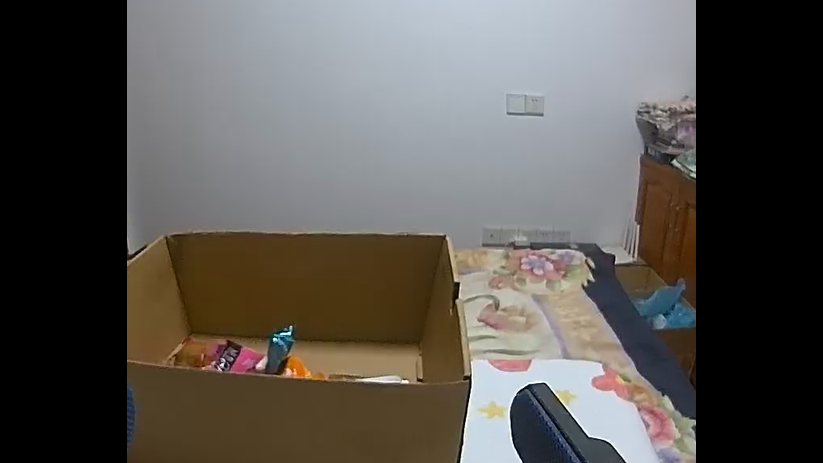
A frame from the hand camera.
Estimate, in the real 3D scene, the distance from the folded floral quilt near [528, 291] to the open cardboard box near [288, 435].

1.14 m

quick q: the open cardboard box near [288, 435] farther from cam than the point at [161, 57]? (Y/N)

N

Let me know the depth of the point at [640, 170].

2.21 m

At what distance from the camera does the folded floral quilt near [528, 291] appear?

1.35 m

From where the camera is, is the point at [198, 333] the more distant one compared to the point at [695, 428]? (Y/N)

N

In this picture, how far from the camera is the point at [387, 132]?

2.18 m

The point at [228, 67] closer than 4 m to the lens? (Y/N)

Y

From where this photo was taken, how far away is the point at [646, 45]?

2.03 m

